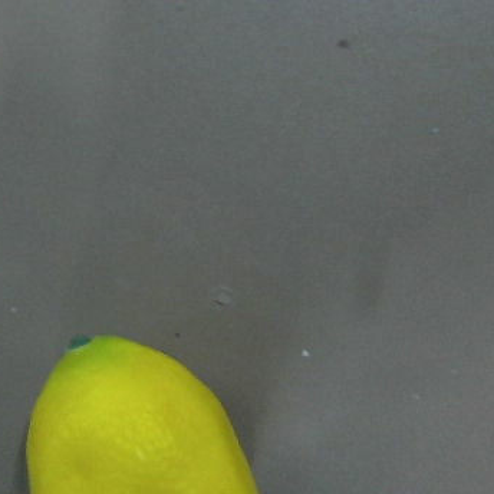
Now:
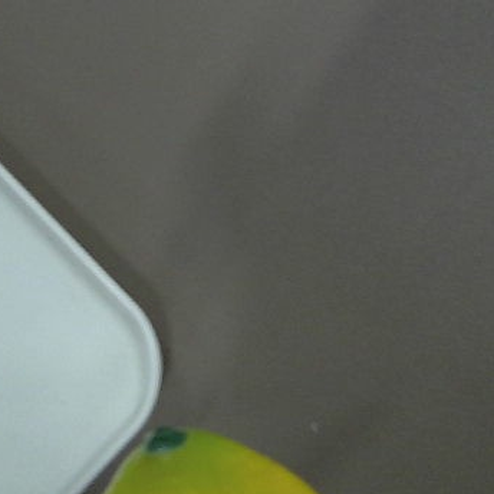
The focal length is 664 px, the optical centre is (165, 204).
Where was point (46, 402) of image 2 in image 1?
out of view
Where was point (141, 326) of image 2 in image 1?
out of view
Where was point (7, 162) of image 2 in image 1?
out of view
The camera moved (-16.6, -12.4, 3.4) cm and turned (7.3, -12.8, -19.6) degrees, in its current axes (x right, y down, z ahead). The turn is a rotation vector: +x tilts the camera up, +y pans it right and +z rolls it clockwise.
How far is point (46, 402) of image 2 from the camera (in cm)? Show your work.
In image 1: out of view, so can't triangulate
Depth ~ 27.8 cm
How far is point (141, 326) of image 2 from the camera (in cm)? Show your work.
In image 1: out of view, so can't triangulate
Depth ~ 25.7 cm
